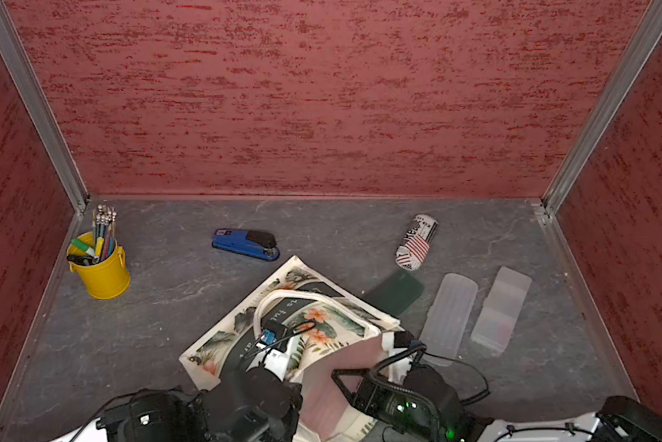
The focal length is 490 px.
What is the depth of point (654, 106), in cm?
93.1
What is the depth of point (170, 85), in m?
1.016
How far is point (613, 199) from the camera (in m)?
1.041
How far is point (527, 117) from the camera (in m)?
1.086
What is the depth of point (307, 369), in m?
0.680
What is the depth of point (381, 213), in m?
1.213
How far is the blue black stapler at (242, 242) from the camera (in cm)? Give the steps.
Edge pixels: (211, 238), (273, 245)
Actual size ≈ 14.5 cm
Apparent size = √((273 - 211)² + (245 - 238)²) = 62 px
Depth = focal length × actual size / apparent size = 490 × 14.5 / 62 = 114.6 cm
